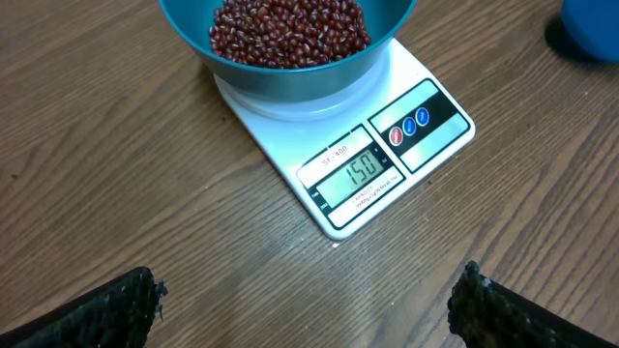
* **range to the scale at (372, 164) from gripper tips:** 0.159 m
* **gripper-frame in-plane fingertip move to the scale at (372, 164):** 0.048 m right, 0.027 m down
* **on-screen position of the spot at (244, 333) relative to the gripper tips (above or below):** below
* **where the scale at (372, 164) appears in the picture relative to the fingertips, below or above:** above
